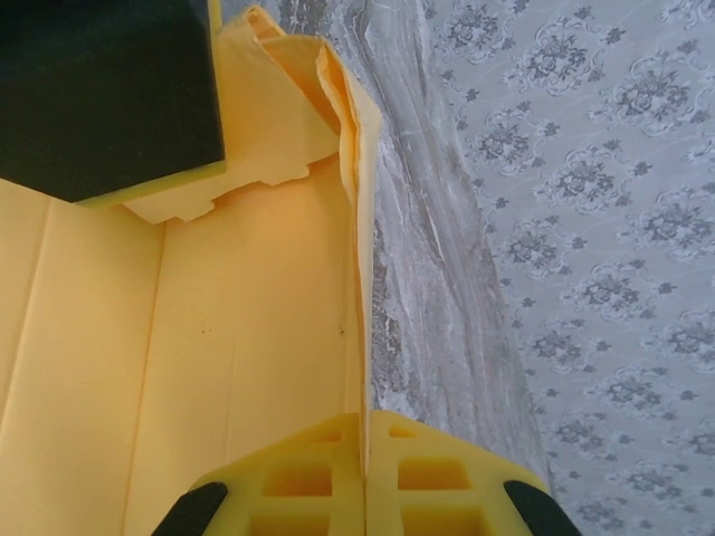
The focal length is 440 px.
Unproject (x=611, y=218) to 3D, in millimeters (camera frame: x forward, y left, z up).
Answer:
(415, -242, 48)

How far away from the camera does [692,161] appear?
1.207ft

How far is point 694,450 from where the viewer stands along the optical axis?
1.462ft

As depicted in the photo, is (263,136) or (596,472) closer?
(263,136)

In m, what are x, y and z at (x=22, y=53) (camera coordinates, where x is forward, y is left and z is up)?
(0.063, 0.049, 0.032)

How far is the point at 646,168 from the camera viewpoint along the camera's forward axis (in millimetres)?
386

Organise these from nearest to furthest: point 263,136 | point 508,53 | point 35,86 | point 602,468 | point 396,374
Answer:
point 35,86 → point 263,136 → point 396,374 → point 508,53 → point 602,468

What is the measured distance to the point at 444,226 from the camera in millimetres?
384

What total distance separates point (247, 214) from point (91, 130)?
2.64 inches

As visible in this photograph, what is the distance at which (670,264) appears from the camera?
40.1cm

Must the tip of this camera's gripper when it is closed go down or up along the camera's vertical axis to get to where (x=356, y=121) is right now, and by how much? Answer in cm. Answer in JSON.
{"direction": "up", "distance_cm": 6.3}

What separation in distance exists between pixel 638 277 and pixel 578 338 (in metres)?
0.091

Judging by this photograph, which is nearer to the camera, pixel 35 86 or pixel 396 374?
pixel 35 86

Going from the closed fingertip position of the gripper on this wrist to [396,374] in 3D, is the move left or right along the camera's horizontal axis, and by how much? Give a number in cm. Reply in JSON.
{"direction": "right", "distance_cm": 2.4}

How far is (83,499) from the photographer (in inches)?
5.04

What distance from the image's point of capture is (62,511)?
124 millimetres

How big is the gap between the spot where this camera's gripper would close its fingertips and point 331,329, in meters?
0.035

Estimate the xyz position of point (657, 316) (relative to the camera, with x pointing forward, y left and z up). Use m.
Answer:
(0.422, -0.292, -0.047)

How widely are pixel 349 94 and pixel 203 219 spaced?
85 millimetres

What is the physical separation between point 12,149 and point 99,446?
9.5 cm

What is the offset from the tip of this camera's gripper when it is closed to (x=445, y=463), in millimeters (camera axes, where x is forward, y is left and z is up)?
(-22, -13, 3)

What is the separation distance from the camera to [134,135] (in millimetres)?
81

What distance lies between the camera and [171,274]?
151 millimetres

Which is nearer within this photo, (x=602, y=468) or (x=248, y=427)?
(x=248, y=427)

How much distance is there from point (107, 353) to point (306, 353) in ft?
0.216

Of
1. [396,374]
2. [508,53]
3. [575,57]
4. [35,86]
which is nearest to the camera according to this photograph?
[35,86]

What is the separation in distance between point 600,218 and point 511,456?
0.814 ft
